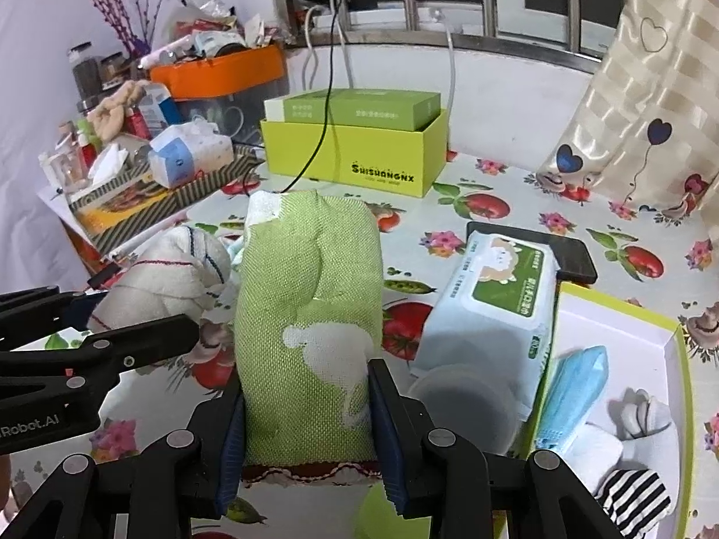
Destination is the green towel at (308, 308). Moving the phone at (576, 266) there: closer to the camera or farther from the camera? Closer.
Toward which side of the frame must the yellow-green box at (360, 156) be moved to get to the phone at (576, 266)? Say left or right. Right.
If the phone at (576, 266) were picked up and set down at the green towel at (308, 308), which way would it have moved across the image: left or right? Left.
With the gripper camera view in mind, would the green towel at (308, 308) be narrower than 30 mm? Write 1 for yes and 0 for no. 0
